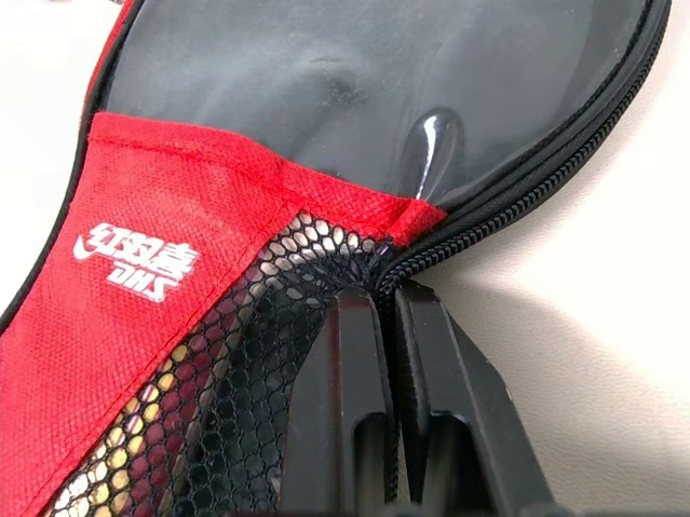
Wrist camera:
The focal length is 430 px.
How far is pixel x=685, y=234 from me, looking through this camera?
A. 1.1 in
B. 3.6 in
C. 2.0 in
B
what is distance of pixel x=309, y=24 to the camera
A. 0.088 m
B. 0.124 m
B
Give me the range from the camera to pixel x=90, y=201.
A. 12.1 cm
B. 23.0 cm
A
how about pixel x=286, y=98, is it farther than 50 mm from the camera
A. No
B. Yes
B
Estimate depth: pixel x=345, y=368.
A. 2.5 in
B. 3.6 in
A
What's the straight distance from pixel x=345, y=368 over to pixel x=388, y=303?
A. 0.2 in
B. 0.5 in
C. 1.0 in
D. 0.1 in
C
